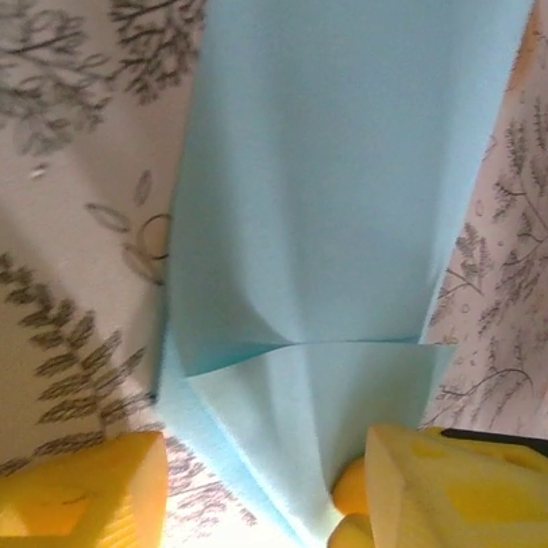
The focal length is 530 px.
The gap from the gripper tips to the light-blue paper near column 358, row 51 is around 7.7 centimeters.
